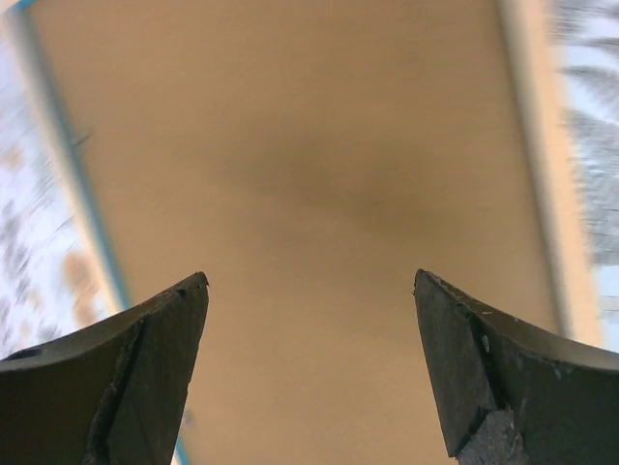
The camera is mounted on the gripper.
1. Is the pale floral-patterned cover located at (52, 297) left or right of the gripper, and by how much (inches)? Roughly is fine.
Left 10 in
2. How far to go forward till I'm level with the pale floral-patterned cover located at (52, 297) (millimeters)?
108 mm
